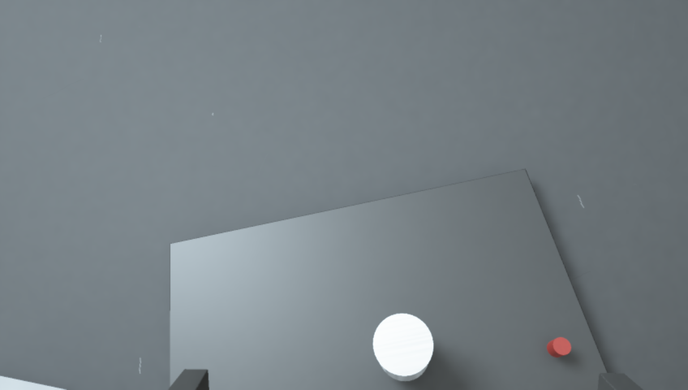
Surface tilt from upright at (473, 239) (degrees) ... 90
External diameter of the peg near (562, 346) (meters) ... 0.006
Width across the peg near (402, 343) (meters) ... 0.019
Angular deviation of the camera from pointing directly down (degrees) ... 26
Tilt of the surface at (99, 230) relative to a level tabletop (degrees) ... 0
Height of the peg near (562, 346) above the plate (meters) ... 0.008
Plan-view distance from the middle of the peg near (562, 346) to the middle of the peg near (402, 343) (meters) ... 0.054
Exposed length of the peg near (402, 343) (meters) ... 0.028
